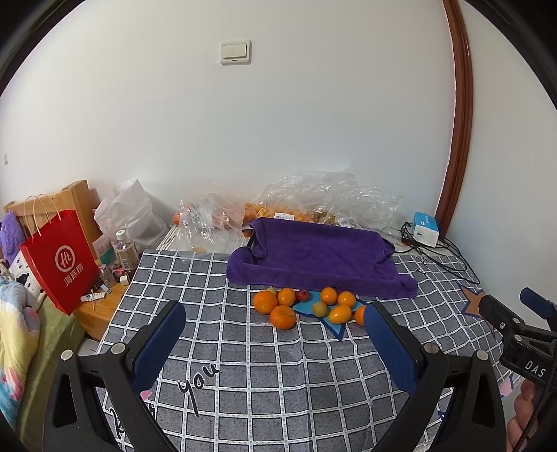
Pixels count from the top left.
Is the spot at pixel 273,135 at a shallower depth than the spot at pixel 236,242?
no
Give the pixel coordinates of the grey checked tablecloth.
279,382
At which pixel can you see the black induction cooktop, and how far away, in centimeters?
not in frame
